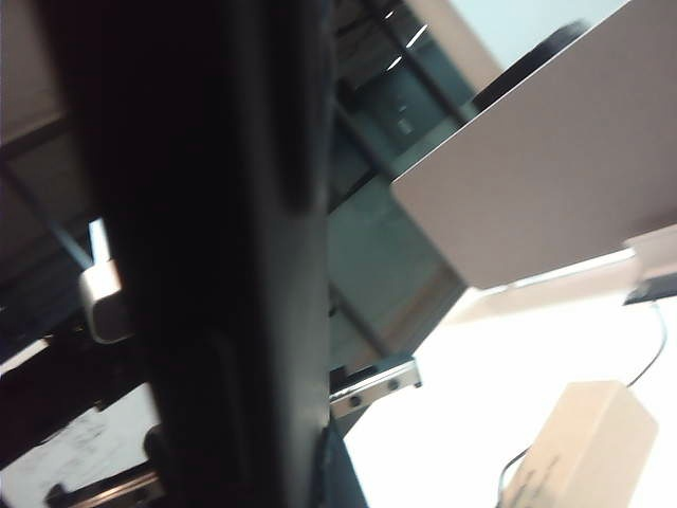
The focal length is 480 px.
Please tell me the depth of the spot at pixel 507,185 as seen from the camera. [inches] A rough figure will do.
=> 35 inches
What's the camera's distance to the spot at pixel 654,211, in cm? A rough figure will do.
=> 73 centimetres
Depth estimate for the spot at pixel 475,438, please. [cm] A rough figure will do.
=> 69 centimetres
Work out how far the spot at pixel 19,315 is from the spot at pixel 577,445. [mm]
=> 3460 millimetres
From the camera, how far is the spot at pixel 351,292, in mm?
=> 3784 millimetres
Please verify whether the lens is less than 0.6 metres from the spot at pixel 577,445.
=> yes
